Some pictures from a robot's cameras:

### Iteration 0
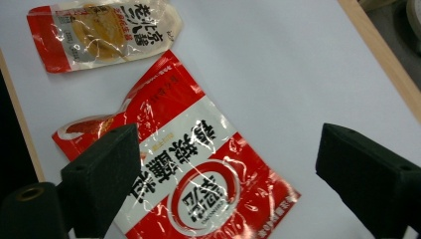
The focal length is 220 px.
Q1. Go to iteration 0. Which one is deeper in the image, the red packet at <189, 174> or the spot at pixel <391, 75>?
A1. The spot at pixel <391, 75>.

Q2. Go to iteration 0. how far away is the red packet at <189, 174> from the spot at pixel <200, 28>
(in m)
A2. 0.195 m.


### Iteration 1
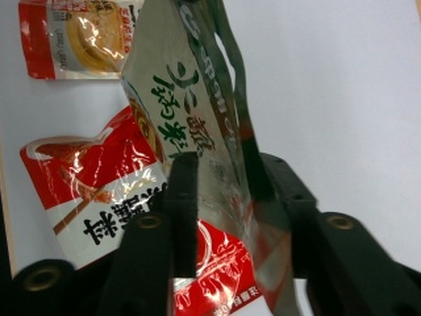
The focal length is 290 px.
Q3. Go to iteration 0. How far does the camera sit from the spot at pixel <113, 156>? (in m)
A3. 0.073 m.

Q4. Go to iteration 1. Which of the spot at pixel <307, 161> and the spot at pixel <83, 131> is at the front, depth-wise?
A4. The spot at pixel <83, 131>.

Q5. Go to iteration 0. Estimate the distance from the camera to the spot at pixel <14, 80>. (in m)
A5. 0.215 m.

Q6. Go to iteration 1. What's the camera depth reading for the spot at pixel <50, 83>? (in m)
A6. 0.258 m.

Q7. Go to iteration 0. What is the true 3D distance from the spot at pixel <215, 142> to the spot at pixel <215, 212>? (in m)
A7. 0.074 m.

